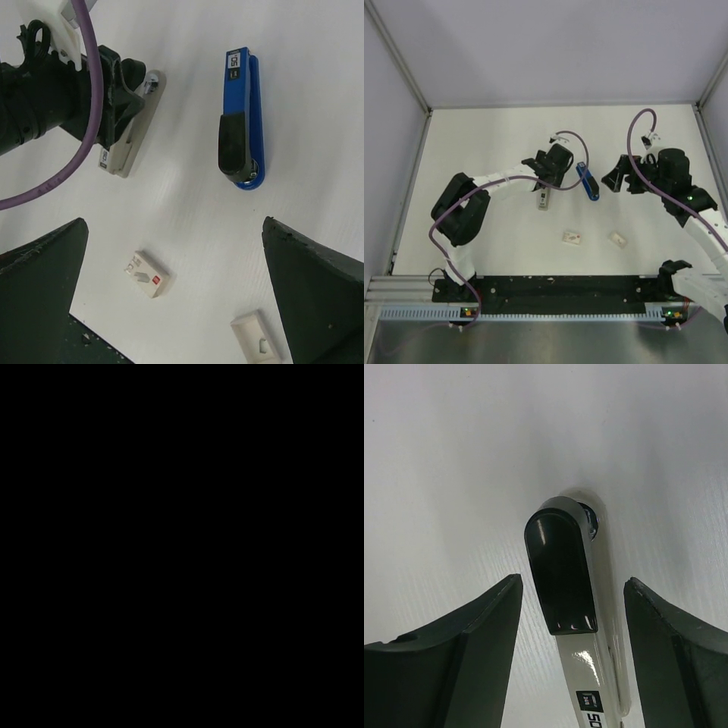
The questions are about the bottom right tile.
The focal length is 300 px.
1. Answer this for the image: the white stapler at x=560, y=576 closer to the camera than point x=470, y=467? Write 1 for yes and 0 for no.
1
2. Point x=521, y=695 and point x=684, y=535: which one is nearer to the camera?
Point x=684, y=535
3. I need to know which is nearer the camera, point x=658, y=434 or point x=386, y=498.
Point x=658, y=434
